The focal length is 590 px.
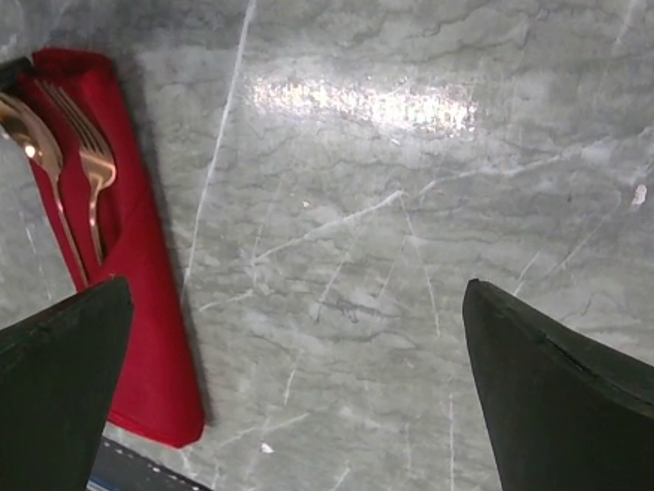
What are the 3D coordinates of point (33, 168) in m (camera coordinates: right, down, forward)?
(-0.162, -0.043, 0.318)

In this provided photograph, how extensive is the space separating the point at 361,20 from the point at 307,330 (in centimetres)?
15.5

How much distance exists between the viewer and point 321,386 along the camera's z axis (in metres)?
0.32

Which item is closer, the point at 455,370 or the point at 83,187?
the point at 455,370

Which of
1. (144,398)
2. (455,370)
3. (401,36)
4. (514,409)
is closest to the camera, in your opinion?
(514,409)

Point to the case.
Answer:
[139, 298]

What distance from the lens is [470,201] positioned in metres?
0.22

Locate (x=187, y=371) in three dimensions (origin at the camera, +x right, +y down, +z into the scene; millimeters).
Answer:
(-83, 75, 352)

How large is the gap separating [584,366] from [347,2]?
6.24 inches

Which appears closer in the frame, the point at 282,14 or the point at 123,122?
the point at 282,14

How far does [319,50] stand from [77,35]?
0.430 ft

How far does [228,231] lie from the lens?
0.29 m

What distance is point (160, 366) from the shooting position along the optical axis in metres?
0.34

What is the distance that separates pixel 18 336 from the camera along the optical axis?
0.337ft

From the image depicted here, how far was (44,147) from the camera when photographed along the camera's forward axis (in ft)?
0.97

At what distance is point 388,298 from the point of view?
0.26m

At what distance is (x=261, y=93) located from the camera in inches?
9.51

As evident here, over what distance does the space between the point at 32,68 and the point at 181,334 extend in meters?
0.16
